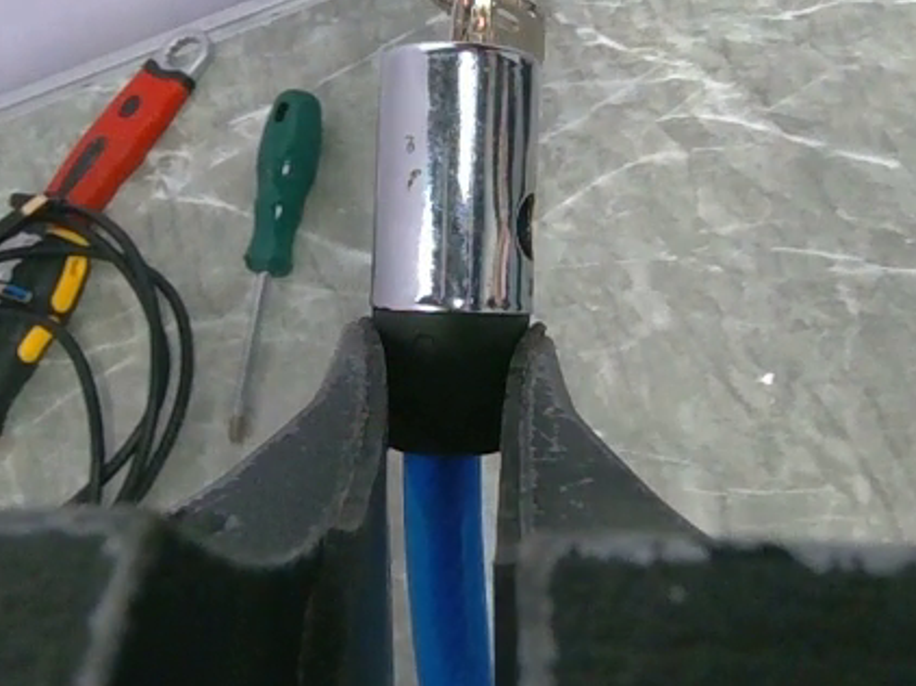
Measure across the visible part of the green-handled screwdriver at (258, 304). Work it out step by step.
True size ≈ 15.8 cm
Endpoints: (231, 439), (301, 90)
Size in pixels = √((301 − 231)² + (439 − 90)²) = 356 px
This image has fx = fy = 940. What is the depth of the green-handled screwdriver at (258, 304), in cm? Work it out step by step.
Depth = focal length × true size ÷ size in pixels = 940 × 15.8 ÷ 356 = 41.7 cm
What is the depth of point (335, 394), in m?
0.107
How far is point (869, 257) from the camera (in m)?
0.346
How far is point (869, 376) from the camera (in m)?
0.328
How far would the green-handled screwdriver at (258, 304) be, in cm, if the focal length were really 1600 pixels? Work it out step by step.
Depth = focal length × true size ÷ size in pixels = 1600 × 15.8 ÷ 356 = 71.0 cm
